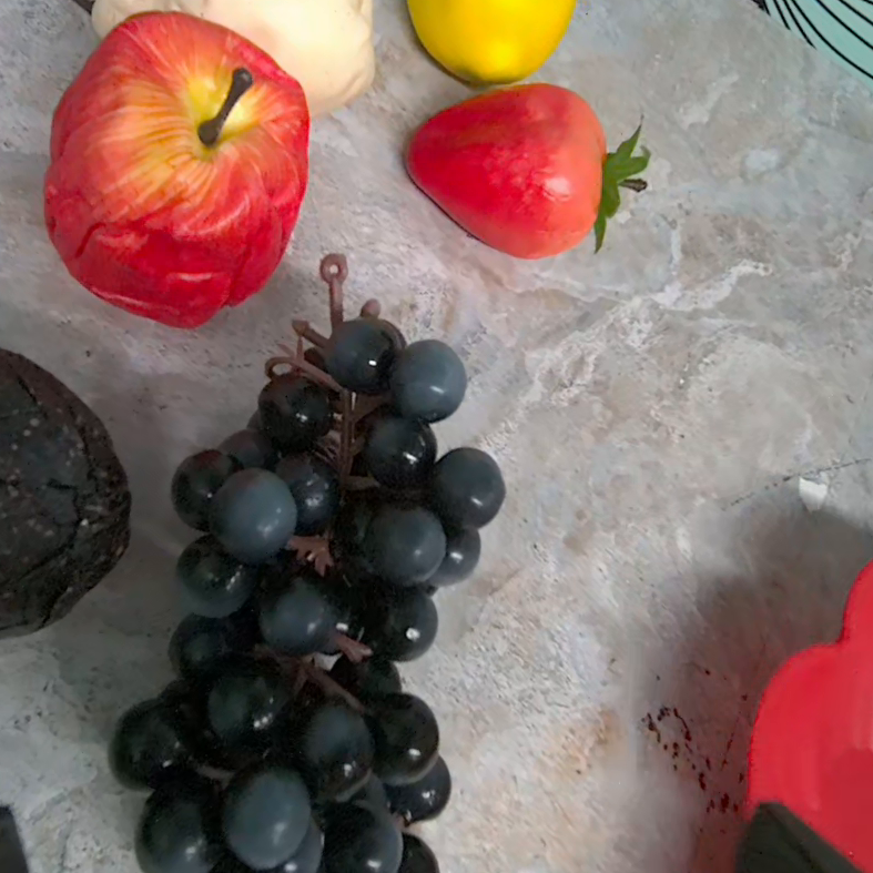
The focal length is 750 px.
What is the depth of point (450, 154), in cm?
27.3
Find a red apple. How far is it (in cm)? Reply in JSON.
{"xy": [178, 136], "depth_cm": 17.2}
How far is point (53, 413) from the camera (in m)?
0.15
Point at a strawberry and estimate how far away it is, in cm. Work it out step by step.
Location: (510, 164)
Opposite edges: (437, 114), (612, 216)
Size in pixels = √((612 − 437)² + (216 − 114)²) = 203 px
Real size ≈ 7.4 cm
Distance from the camera = focal length × real size ÷ size in pixels = 750 × 7.4 ÷ 203 = 27.3 cm
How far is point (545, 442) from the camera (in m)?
0.28
